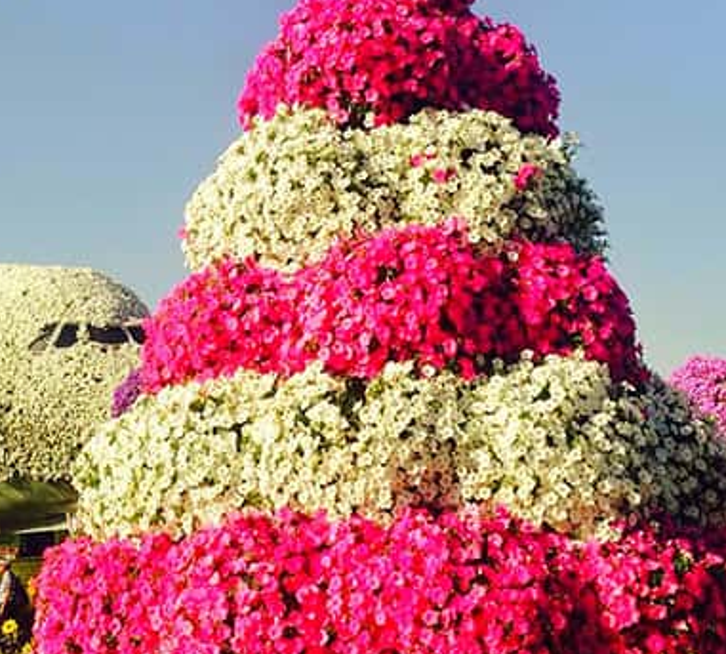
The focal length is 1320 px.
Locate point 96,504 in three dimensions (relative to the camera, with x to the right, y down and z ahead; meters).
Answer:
(-1.49, 0.99, 7.31)

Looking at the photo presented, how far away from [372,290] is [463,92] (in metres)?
1.77

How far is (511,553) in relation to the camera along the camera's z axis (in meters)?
6.16

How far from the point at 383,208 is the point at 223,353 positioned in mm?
1196

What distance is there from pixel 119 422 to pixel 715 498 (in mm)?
3293

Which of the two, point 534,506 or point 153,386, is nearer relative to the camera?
point 534,506

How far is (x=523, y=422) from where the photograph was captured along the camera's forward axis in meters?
6.38

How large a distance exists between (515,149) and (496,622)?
9.05 feet

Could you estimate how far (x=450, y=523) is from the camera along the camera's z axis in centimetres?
631

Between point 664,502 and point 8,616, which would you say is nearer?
point 664,502

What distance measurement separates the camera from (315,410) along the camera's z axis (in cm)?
646

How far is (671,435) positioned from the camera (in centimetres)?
697

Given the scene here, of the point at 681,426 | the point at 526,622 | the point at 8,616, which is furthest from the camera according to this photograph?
the point at 8,616

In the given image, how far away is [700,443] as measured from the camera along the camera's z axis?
23.1ft

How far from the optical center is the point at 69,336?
29.6 metres

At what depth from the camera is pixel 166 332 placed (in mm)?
7532

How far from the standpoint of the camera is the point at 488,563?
617 cm

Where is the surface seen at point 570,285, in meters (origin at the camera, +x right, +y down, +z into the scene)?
(1.09, -0.22, 6.97)

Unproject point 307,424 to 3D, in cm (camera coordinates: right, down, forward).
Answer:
(-27, 48, 649)

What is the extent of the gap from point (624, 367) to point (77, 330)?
23675 millimetres

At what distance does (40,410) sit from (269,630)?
75.8 feet

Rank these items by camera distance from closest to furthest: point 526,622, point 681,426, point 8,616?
point 526,622 → point 681,426 → point 8,616

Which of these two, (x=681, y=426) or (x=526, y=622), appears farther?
(x=681, y=426)
